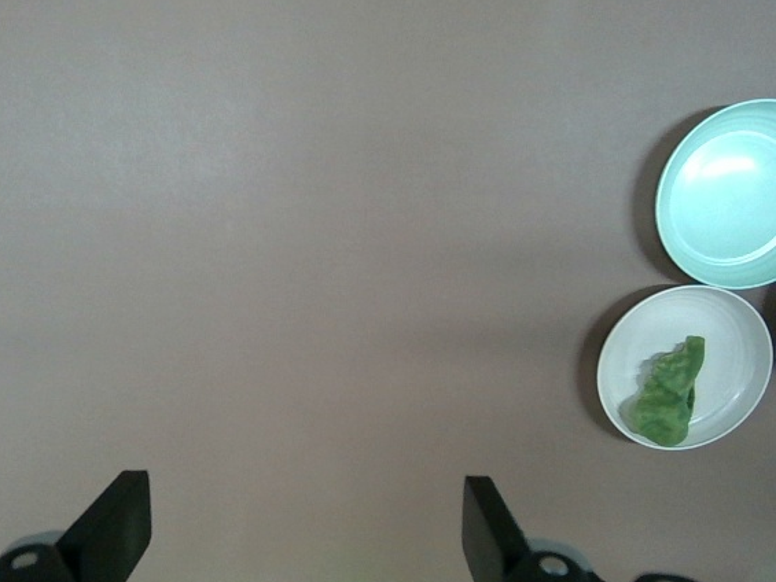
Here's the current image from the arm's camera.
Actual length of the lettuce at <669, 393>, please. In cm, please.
11.1

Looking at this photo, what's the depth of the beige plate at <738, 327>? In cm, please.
60.0

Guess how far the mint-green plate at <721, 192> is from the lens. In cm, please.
57.5

